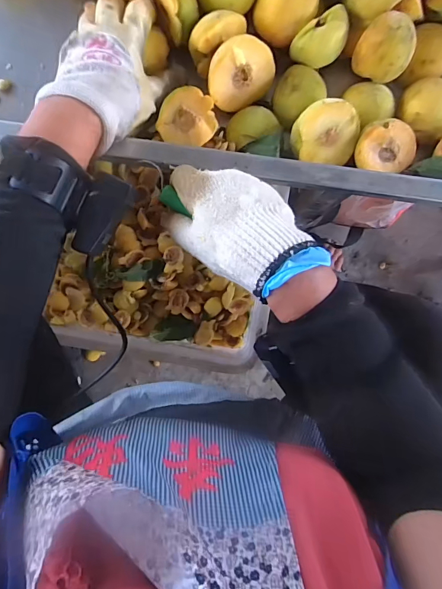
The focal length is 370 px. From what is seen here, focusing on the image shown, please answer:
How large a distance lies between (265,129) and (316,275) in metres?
0.185

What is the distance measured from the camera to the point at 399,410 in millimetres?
282

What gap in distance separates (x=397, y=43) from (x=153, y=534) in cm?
43.6

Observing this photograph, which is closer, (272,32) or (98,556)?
(98,556)

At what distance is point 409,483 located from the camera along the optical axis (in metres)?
0.274

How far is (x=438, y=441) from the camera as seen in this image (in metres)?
0.278

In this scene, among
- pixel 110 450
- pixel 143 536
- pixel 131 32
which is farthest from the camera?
pixel 131 32

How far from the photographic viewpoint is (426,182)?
1.147 ft

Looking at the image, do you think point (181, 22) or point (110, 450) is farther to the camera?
point (181, 22)

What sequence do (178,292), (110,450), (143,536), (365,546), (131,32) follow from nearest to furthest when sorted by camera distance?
(143,536) → (365,546) → (110,450) → (131,32) → (178,292)

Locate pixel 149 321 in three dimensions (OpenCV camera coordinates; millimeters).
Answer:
(-119, 44, 614)

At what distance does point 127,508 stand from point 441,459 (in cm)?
22.4

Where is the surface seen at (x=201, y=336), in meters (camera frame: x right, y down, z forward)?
(-0.033, 0.070, 0.619)

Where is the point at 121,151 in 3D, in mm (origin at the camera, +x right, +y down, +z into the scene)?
(-101, -145, 379)

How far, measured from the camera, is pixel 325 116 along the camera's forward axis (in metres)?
0.353

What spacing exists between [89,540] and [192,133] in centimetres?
34.1

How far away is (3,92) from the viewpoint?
40.1 cm

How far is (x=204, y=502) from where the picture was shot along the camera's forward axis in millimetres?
237

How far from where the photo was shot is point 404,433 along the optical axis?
0.918 ft

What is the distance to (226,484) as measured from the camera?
0.827 feet

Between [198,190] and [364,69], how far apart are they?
224 millimetres

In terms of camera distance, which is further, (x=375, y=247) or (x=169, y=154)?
(x=375, y=247)

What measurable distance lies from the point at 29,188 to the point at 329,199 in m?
0.464
